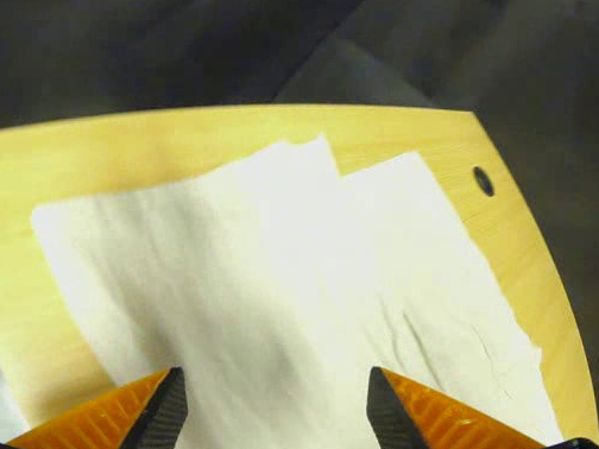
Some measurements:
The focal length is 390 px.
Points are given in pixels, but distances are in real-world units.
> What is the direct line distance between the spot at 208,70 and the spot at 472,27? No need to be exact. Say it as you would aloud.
forty-seven centimetres
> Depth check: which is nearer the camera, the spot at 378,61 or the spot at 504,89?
the spot at 504,89
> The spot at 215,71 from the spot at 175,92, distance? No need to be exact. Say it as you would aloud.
eight centimetres
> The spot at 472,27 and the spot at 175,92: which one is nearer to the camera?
the spot at 472,27
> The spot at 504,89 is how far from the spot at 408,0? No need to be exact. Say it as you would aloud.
twenty-four centimetres
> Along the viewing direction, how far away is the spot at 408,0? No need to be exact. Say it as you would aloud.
fifty-three centimetres
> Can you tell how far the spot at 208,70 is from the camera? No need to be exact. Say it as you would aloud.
sixty-one centimetres
